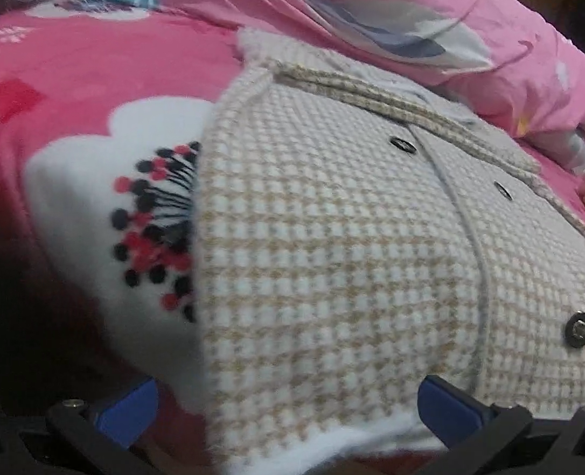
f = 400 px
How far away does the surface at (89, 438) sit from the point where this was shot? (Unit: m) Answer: It's roughly 0.070 metres from the lens.
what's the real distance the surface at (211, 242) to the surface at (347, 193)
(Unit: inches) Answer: It comes to 3.8 inches.
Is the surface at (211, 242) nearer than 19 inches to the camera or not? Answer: yes
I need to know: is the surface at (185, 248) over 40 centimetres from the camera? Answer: no
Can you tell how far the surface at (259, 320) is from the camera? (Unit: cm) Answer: It's about 18.6 centimetres away.
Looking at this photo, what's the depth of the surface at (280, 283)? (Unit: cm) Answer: About 19.6 centimetres from the camera.
